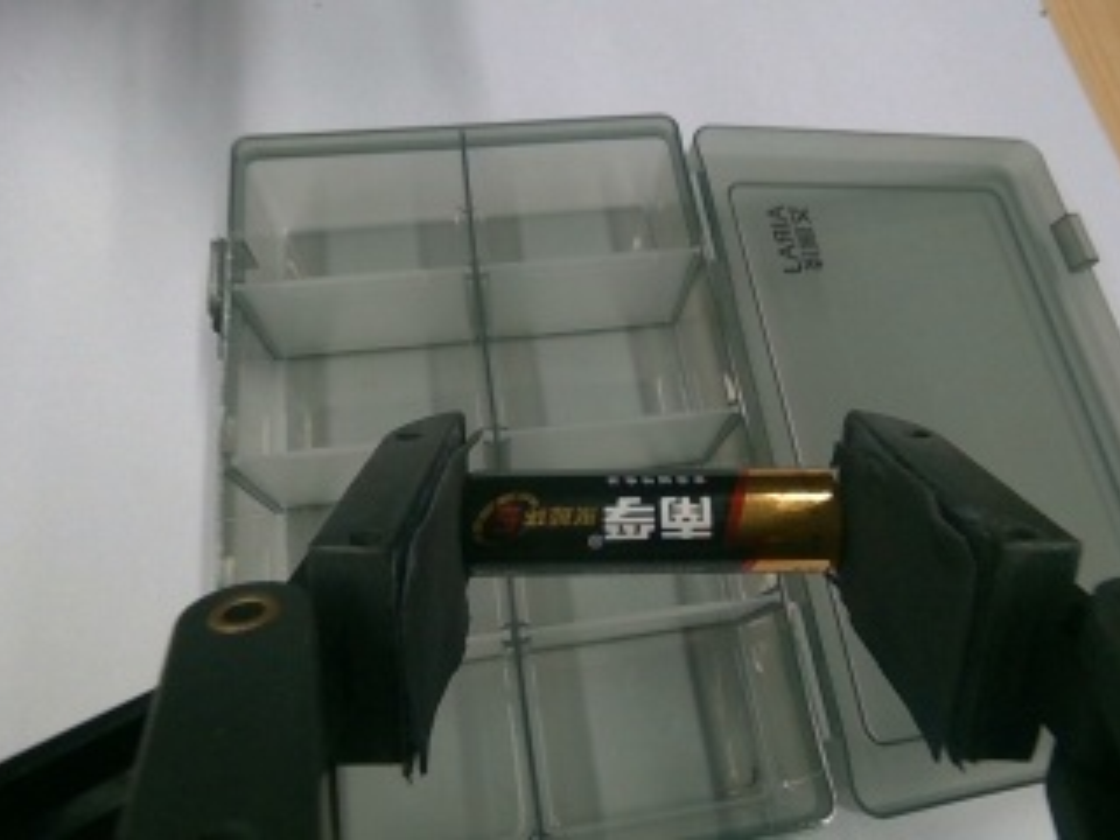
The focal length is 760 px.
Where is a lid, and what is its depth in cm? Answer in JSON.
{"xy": [918, 306], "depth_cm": 25.5}
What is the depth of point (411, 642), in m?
0.069
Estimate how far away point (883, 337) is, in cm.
24.7
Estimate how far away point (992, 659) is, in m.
0.067
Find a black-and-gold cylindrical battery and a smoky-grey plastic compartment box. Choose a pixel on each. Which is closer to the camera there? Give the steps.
Black-and-gold cylindrical battery: pixel (726, 519), depth: about 8.5 cm
Smoky-grey plastic compartment box: pixel (498, 271), depth: about 20.6 cm
Comparison: 8.5 < 20.6
Closer to the camera: black-and-gold cylindrical battery
